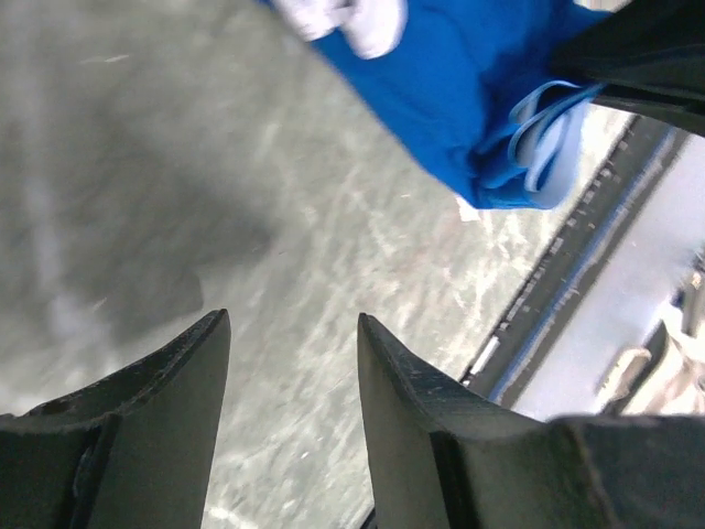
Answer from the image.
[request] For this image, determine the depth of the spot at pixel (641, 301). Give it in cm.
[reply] ~61.8 centimeters
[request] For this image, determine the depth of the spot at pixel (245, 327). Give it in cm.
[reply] ~17.3 centimeters
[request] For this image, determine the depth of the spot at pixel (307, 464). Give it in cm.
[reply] ~24.6 centimeters
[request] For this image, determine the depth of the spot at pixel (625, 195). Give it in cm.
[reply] ~39.1 centimeters
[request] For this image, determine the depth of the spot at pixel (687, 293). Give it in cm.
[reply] ~84.0 centimeters
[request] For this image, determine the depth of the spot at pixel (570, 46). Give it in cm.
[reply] ~19.4 centimeters
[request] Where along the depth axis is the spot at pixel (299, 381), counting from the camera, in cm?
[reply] ~21.0 centimeters
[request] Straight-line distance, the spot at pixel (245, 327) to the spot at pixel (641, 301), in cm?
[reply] ~59.7 centimeters
